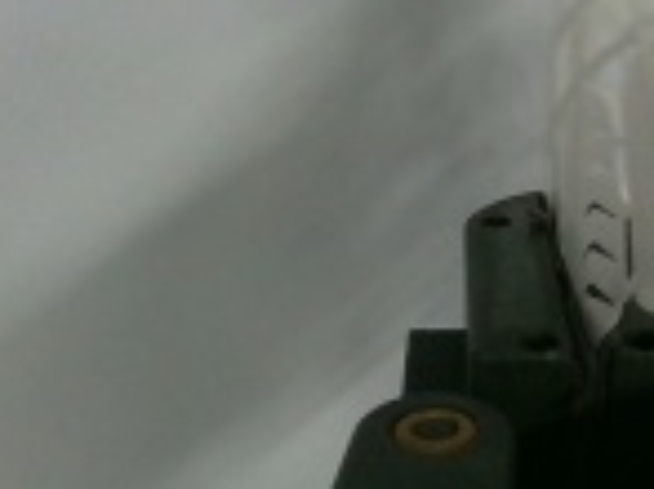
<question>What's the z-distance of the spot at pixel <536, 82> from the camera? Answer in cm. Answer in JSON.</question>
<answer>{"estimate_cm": 15.1}</answer>
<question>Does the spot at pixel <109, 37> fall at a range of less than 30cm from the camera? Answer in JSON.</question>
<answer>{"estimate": true}</answer>
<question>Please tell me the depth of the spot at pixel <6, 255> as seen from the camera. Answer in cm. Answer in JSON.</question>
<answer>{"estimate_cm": 14.8}</answer>
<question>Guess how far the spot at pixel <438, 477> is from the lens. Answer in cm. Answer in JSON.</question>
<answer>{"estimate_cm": 7.0}</answer>
